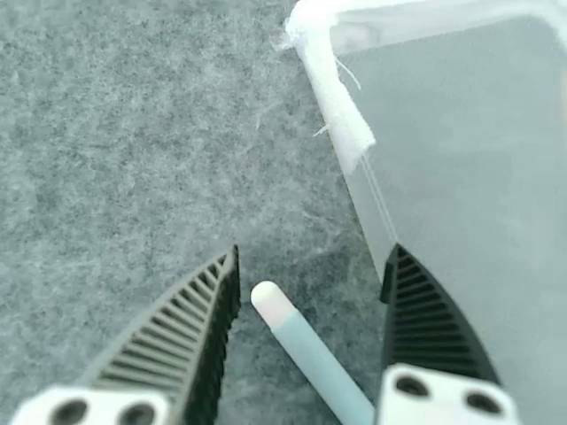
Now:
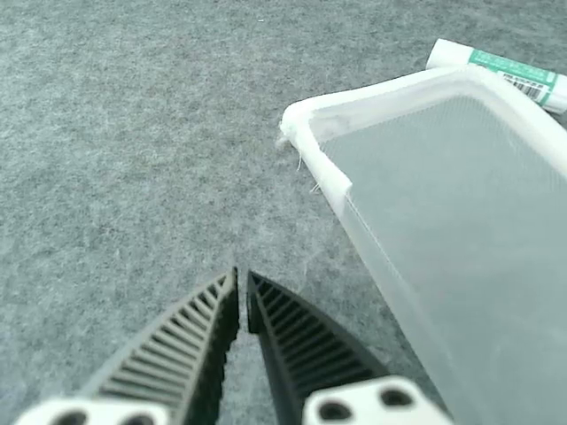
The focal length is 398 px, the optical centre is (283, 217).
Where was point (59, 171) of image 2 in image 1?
out of view
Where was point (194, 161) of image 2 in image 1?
out of view
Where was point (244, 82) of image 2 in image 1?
out of view
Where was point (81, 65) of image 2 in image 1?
out of view
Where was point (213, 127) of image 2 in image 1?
out of view
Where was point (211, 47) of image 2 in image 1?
out of view
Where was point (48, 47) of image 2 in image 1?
out of view
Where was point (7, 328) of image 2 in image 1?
out of view
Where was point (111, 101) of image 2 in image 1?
out of view
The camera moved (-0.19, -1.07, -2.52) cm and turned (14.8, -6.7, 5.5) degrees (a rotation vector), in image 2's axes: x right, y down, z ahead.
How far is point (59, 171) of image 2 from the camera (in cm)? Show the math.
Same point in image 1: out of view, so can't triangulate
Depth: about 24.9 cm
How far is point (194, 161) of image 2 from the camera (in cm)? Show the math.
Same point in image 1: out of view, so can't triangulate
Depth: about 24.7 cm
